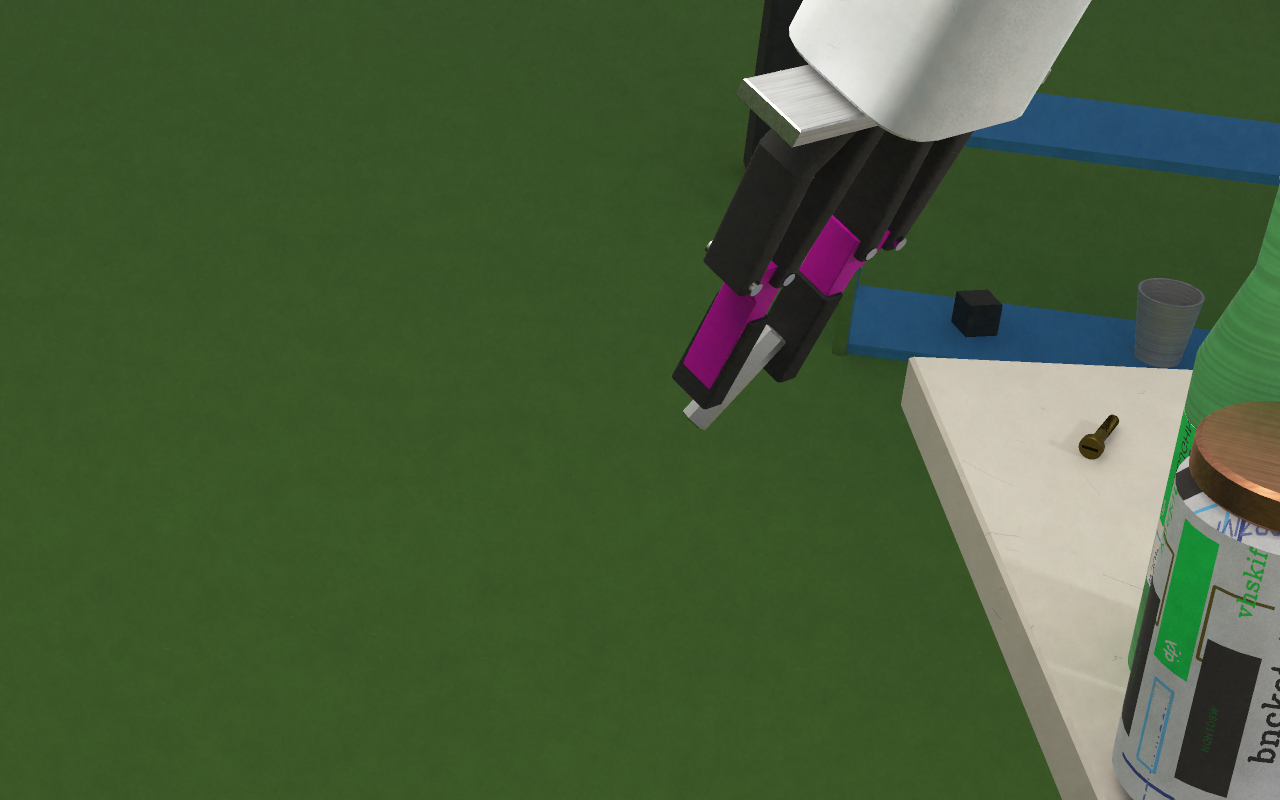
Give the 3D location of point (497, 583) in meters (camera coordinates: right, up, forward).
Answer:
(-0.129, -0.166, 2.391)

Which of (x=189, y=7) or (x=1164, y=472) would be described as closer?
(x=1164, y=472)

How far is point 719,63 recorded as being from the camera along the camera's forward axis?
3660mm

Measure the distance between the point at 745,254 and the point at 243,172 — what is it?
2.471 meters

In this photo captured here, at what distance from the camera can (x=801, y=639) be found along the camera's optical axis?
7.748 feet

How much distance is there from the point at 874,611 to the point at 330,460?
1.802 ft

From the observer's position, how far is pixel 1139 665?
3.163 ft

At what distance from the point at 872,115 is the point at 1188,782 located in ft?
1.137

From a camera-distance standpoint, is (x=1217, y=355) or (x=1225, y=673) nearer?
(x=1225, y=673)

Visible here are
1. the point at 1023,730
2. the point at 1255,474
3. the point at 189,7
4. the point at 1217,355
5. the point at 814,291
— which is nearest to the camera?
the point at 814,291

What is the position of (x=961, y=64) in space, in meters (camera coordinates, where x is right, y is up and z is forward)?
(0.085, 0.089, 0.698)

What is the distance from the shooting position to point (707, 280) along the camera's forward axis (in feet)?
9.906

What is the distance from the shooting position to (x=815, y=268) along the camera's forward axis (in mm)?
799

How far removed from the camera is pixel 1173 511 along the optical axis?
0.936m

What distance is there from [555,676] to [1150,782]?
133.4 cm

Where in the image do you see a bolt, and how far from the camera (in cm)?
(1096, 440), 121.5 cm

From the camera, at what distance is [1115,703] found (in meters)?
1.039

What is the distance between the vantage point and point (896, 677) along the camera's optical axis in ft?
7.620
